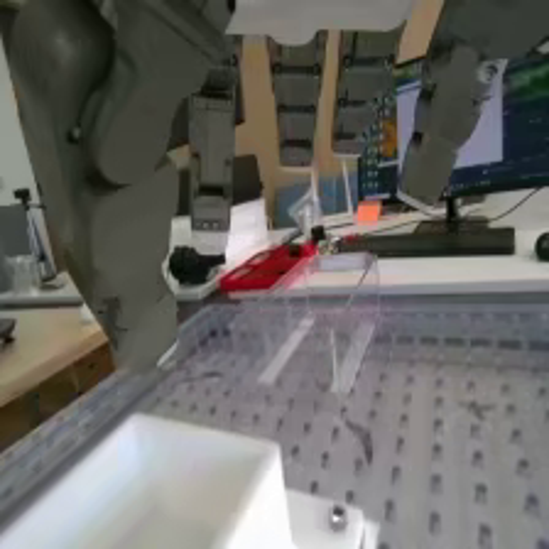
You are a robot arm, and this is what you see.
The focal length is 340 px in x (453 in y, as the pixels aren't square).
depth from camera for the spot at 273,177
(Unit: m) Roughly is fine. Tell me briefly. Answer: The camera is 2.9 meters from the spot at 273,177.
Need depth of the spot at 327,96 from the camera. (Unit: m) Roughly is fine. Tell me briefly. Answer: I'd say 2.6 meters.
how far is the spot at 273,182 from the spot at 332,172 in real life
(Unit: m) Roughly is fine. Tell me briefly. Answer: About 0.5 meters apart.
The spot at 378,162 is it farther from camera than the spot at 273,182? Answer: no
